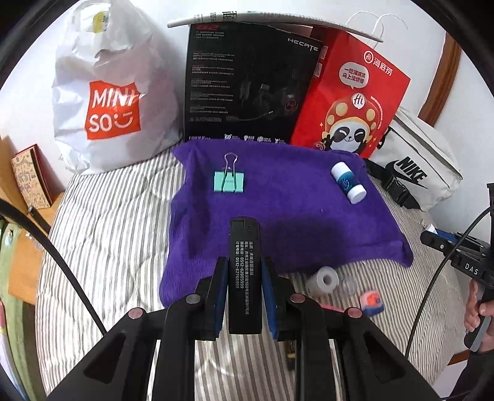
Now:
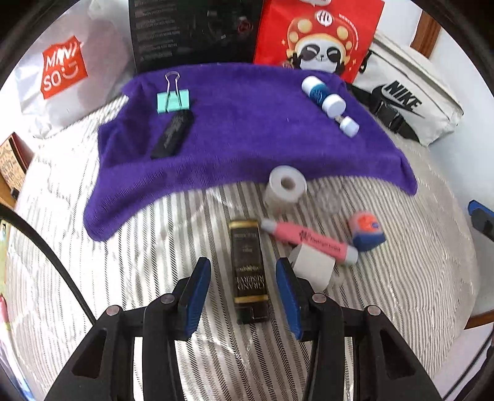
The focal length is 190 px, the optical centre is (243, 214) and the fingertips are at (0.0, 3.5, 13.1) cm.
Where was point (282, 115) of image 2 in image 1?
[317, 204]
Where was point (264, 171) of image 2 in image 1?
[304, 259]
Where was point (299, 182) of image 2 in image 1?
[334, 278]
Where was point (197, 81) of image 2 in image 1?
[246, 157]
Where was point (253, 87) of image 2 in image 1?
[293, 168]
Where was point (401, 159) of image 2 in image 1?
[403, 243]
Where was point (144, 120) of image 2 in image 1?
[202, 196]
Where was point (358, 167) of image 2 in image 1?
[370, 252]
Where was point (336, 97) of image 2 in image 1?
[360, 188]
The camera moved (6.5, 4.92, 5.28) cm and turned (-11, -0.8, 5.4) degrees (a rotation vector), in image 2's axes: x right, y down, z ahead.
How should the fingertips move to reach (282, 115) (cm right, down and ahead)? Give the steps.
Match in image 1: (317, 204)
Lens distortion: too large to triangulate
Estimated depth ≈ 21.9 cm
Right of the camera ≈ 5.0 cm
Down from the camera ≈ -12.9 cm
Offset = (right, down, depth) - fingertips = (5.0, -12.9, 21.9) - (0.0, 3.5, 13.1) = (5.0, -16.4, 8.8) cm
Between the fingers? no
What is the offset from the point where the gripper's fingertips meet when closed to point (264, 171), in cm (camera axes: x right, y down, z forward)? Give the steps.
Match in image 1: (304, 259)
Lens distortion: too large to triangulate
Estimated depth ≈ 15.2 cm
Right of the camera ≈ 1.7 cm
Down from the camera ≈ -3.6 cm
Offset = (right, down, depth) - fingertips = (1.7, -3.6, 15.2) - (0.0, 3.5, 13.1) = (1.7, -7.1, 2.1) cm
Between the fingers? no
